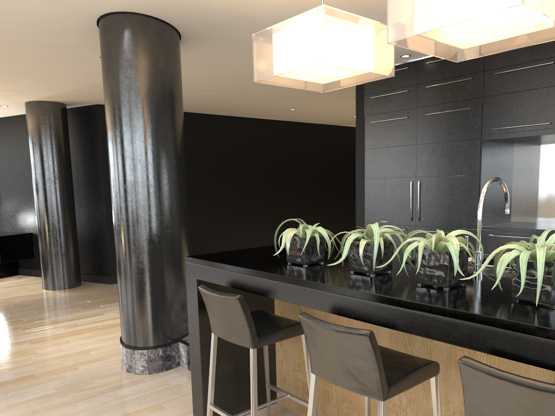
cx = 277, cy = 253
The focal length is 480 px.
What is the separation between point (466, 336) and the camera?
1.51 meters

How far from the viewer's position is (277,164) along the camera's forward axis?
31.0 feet

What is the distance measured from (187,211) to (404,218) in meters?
2.48

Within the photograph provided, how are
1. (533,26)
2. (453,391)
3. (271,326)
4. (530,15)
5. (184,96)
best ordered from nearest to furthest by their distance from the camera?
1. (530,15)
2. (533,26)
3. (453,391)
4. (271,326)
5. (184,96)

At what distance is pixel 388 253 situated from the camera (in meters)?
2.17

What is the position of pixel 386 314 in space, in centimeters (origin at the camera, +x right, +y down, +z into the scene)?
(40, 22, 175)

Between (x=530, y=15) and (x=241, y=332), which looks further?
(x=241, y=332)

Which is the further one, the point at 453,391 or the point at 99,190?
the point at 99,190

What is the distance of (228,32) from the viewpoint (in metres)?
3.95

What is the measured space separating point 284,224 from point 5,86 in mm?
5412

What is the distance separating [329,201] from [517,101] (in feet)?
20.7

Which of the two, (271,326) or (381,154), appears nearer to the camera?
(271,326)

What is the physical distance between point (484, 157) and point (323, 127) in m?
5.89

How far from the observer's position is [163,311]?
3836mm

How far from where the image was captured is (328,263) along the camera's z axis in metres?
2.48

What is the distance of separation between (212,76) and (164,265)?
2738 mm

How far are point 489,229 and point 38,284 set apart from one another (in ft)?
21.8

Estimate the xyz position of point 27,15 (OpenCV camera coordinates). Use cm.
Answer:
(-181, -173, 346)

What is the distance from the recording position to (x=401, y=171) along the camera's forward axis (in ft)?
17.3

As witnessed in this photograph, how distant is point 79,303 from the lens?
6.30 metres

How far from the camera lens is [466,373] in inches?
55.6

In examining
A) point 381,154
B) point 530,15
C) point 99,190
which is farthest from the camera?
point 99,190

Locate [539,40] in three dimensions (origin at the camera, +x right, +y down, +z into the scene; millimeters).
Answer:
(1105, -900, 2021)
